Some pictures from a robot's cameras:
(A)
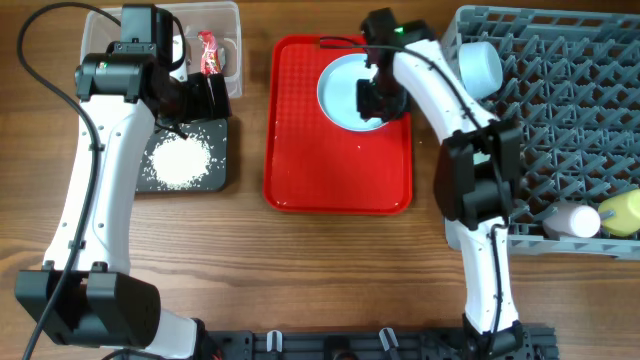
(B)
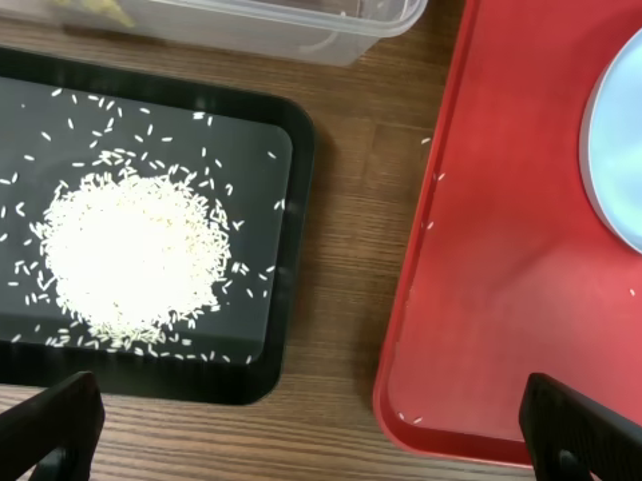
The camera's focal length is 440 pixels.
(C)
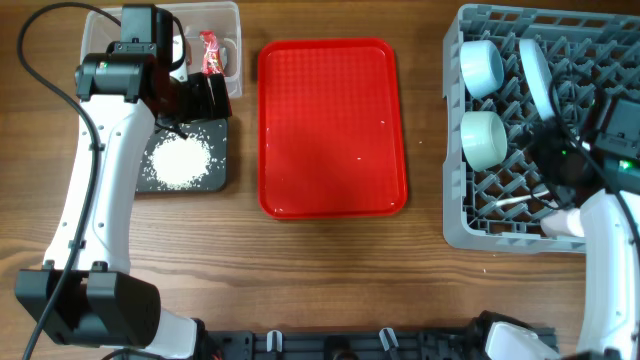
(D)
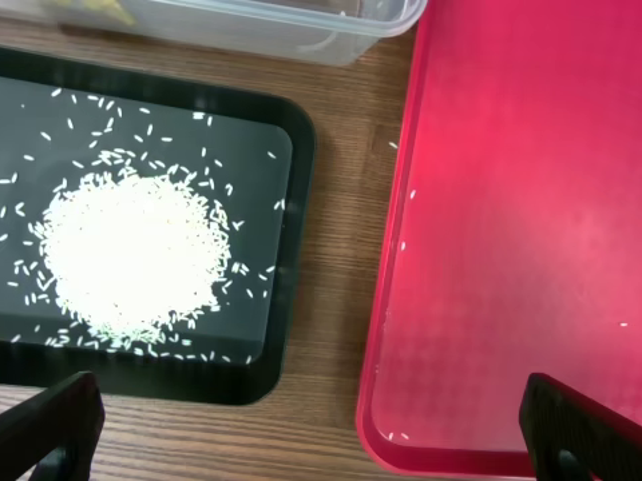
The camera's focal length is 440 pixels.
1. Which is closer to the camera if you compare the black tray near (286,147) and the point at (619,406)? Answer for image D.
black tray near (286,147)
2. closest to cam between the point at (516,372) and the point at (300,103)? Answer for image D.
point at (300,103)
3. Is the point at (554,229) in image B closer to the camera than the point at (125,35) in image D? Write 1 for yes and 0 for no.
0
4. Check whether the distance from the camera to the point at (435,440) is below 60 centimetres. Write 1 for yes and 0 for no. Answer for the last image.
1
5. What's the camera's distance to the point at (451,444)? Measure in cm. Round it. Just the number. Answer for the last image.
33
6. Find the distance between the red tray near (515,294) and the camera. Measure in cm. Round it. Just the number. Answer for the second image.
33
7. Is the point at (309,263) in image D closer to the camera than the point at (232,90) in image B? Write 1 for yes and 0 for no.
0
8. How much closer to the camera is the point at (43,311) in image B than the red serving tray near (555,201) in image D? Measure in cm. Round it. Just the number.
5
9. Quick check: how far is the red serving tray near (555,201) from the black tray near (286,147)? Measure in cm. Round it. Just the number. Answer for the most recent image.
20
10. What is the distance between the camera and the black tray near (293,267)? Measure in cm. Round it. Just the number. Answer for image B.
29
